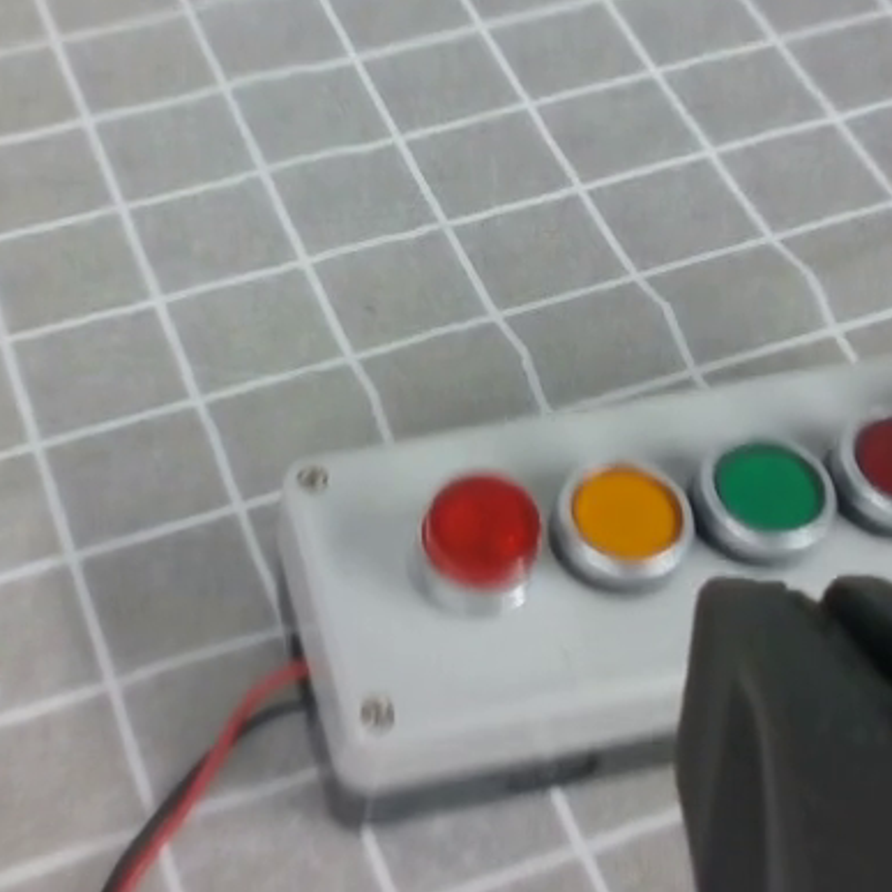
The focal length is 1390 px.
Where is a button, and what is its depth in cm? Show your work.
Position in the image: (761, 496)
Opposite edges: (694, 502), (833, 502)
Size in the image = 833 - 694 = 139 px
Real size ≈ 2.9 cm
Distance from the camera = focal length × real size / size in the image = 1390 × 2.9 / 139 = 29.0 cm
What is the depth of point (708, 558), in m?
0.305
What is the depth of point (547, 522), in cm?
31.1
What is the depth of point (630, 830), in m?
0.341
